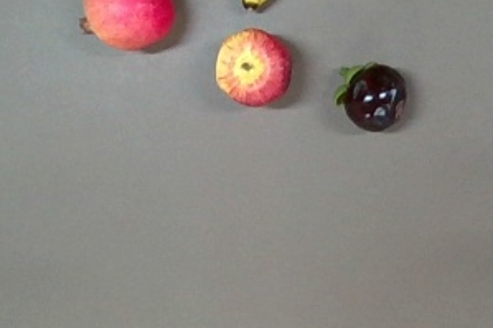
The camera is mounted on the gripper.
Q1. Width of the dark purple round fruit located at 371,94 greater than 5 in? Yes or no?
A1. No.

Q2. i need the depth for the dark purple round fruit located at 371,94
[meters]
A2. 0.569 m.

